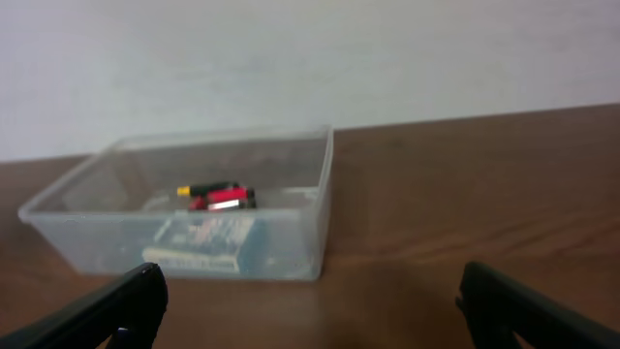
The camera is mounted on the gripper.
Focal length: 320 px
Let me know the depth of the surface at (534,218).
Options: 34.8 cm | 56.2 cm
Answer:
34.8 cm
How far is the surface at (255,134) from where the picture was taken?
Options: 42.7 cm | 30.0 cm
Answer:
42.7 cm
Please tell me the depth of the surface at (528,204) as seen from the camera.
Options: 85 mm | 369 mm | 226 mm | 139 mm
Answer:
369 mm
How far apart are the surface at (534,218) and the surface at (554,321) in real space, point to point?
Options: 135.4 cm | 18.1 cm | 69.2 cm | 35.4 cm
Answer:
35.4 cm
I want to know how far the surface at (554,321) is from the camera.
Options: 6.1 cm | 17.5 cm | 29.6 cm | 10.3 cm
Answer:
6.1 cm
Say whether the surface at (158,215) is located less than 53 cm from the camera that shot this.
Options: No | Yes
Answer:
Yes
